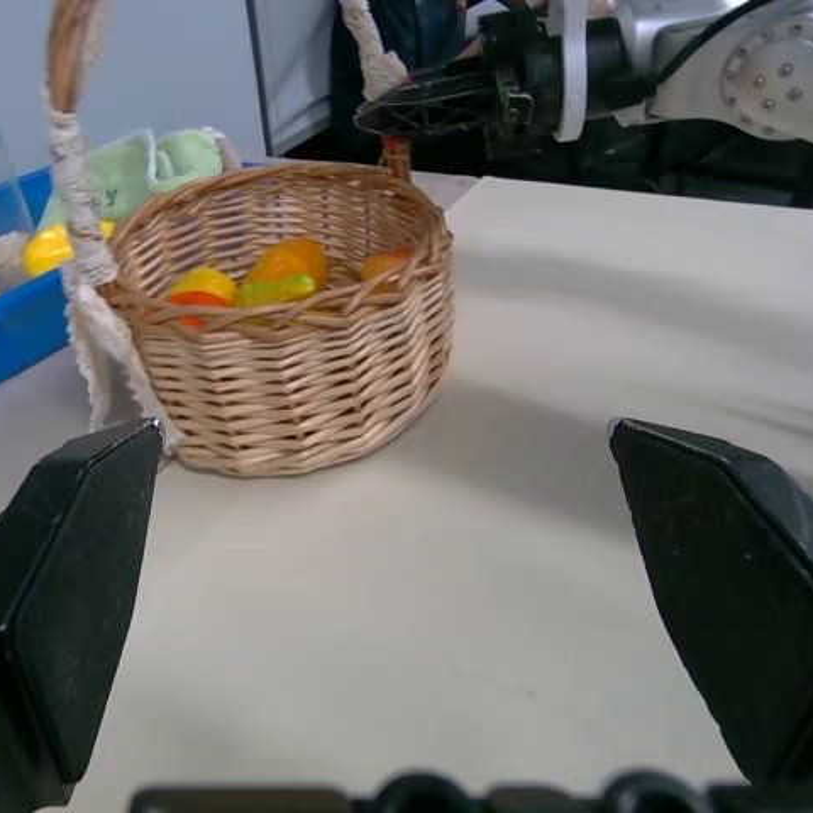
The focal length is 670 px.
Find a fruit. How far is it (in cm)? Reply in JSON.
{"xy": [297, 254], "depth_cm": 43.2}
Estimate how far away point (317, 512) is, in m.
0.337
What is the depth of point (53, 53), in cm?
24.0
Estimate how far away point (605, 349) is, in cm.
42.5
